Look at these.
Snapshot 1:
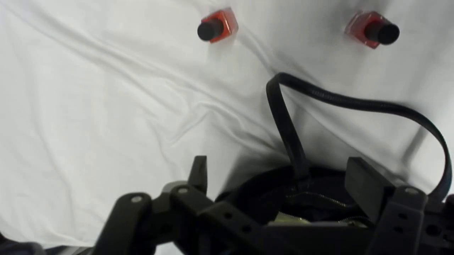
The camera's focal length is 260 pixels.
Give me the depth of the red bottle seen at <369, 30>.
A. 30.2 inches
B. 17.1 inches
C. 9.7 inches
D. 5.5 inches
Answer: C. 9.7 inches
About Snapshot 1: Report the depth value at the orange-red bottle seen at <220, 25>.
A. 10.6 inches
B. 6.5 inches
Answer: A. 10.6 inches
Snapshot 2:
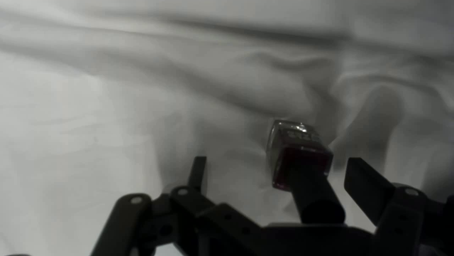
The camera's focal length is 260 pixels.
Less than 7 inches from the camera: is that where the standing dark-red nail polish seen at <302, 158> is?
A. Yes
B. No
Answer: A. Yes
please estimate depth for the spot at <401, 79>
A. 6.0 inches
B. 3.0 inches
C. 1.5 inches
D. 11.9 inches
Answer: A. 6.0 inches
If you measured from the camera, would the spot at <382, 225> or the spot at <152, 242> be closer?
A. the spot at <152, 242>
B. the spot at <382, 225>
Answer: B. the spot at <382, 225>
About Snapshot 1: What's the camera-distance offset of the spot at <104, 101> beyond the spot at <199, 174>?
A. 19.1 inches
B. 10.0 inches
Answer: B. 10.0 inches
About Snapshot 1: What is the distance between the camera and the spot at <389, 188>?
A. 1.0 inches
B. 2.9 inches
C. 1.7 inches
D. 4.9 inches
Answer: D. 4.9 inches
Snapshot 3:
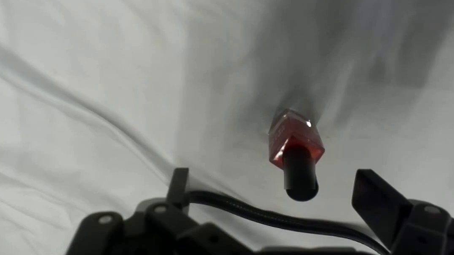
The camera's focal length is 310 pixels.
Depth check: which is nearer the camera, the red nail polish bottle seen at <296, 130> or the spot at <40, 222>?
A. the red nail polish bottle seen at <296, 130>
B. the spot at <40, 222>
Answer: A. the red nail polish bottle seen at <296, 130>
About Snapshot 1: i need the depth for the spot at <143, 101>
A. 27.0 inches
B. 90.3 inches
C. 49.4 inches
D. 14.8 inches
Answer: D. 14.8 inches
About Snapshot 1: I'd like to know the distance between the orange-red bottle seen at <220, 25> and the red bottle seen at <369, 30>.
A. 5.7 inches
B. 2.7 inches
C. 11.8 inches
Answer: A. 5.7 inches
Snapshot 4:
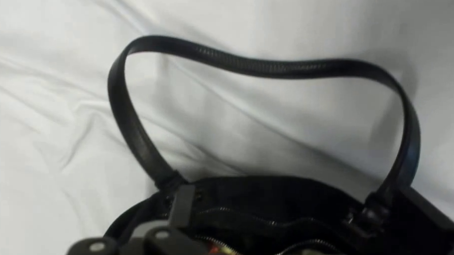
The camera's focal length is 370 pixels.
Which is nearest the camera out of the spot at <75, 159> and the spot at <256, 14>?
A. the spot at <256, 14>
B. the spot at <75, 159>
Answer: A. the spot at <256, 14>
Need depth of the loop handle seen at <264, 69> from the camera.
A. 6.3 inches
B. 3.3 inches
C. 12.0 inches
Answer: C. 12.0 inches
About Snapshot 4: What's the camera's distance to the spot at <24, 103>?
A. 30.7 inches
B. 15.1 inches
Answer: B. 15.1 inches
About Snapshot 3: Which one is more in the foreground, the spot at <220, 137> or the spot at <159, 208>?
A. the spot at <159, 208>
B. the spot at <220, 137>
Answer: A. the spot at <159, 208>
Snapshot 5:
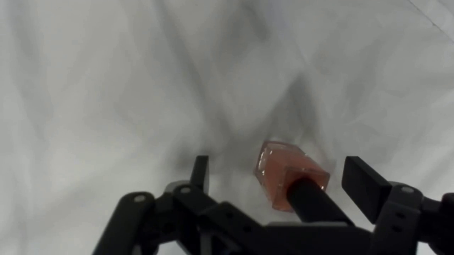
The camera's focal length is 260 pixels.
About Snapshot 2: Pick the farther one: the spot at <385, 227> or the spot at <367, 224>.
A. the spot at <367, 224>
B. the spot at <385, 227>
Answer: A. the spot at <367, 224>
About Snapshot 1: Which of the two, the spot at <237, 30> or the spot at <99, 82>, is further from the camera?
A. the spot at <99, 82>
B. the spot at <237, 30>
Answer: A. the spot at <99, 82>
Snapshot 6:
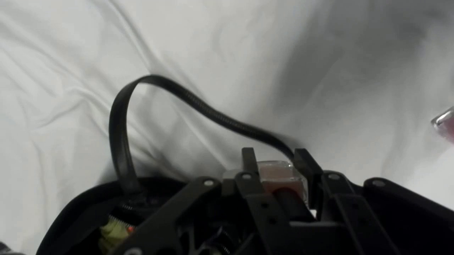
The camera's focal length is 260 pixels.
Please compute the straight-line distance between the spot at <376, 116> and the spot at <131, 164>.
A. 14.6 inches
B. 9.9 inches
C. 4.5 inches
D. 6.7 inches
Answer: B. 9.9 inches
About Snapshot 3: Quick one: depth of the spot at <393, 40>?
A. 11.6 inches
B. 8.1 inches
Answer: B. 8.1 inches
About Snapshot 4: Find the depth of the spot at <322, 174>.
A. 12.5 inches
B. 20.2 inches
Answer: A. 12.5 inches
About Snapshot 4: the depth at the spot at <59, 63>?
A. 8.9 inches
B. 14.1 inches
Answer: B. 14.1 inches
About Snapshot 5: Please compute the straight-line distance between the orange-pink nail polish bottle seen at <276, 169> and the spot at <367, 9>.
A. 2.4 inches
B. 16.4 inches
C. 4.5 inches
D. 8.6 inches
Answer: C. 4.5 inches
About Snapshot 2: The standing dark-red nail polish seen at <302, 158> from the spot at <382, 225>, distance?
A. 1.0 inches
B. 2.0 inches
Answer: B. 2.0 inches
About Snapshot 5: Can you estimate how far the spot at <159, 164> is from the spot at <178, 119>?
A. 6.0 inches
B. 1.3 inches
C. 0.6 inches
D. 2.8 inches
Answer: B. 1.3 inches
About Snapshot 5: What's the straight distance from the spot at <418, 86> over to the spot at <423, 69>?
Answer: 0.4 inches.
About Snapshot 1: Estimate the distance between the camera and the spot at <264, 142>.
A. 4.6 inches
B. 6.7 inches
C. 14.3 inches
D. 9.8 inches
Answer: C. 14.3 inches
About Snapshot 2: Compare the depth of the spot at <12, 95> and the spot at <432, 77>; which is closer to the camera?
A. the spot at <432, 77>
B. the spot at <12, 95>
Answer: A. the spot at <432, 77>
